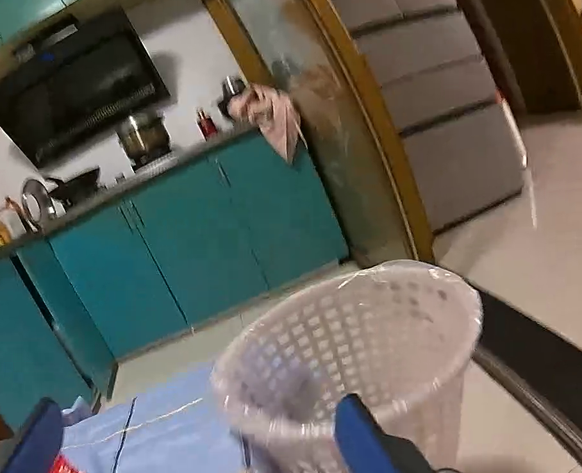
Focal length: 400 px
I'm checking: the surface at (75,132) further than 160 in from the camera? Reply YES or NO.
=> NO
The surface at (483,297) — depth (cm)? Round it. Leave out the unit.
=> 116
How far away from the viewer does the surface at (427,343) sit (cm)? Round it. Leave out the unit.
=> 44
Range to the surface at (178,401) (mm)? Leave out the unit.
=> 453
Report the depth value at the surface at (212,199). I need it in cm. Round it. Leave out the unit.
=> 171
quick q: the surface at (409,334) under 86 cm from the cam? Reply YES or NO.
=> YES
